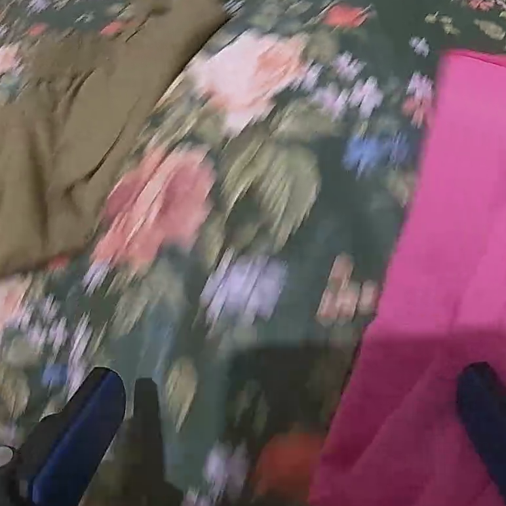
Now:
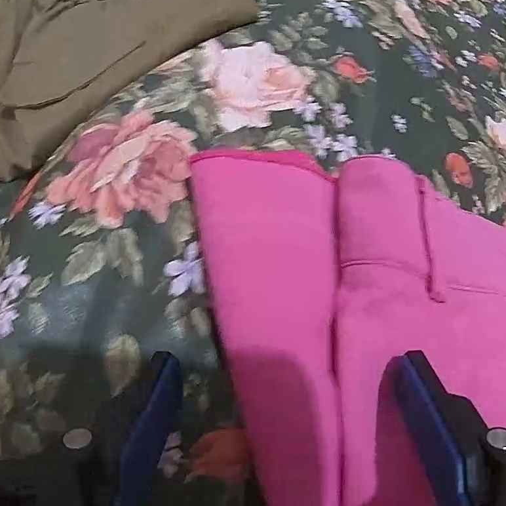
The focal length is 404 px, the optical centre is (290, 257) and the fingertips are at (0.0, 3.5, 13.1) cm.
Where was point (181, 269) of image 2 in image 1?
[217, 283]
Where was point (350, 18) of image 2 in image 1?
out of view
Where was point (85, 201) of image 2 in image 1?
[124, 251]
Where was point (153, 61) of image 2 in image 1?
[154, 98]
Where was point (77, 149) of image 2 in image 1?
[111, 208]
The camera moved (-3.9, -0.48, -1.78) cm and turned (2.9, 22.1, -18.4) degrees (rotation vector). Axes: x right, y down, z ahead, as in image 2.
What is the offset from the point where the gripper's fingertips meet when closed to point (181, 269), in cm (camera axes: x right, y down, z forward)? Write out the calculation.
Same point in image 1: (217, 283)
Lens distortion: small
Without the rotation = (217, 283) rotated by (-2.9, -22.1, 18.4) degrees = (27, 253)
Parallax in x = 27 − 181 = -154 px
Pixels from centre = 27 − 290 = -263 px
Depth = (focal length × move right − pixels from centre × move ahead) ÷ parallax = (404 × (-3.9) − (-263) × (-1.78)) ÷ (-154) = (-1575.6 − 468.14) ÷ (-154) = -2043.74 ÷ (-154) = 13.3 cm
Right of the camera = (x − centre x) × depth ÷ focal length = (181 − 290) × 13.3 ÷ 404 = -3.6 cm
Down from the camera = (y − centre y) × depth ÷ focal length = (269 − 257) × 13.3 ÷ 404 = 0.4 cm
Offset = (right, down, depth) − fingertips = (-3.6, 0.4, 13.3) − (0.0, 3.5, 13.1) = (-3.6, -3.1, 0.2) cm
Between the fingers? no
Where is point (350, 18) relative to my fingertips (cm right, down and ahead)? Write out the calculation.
Same point in image 1: out of view, so can't triangulate
Depth ≈ 21.0 cm
Right of the camera ≈ 3.6 cm
Down from the camera ≈ -14.3 cm
Offset = (right, down, depth) − fingertips = (3.6, -14.3, 21.0) − (0.0, 3.5, 13.1) = (3.6, -17.8, 7.9) cm
Between the fingers? no
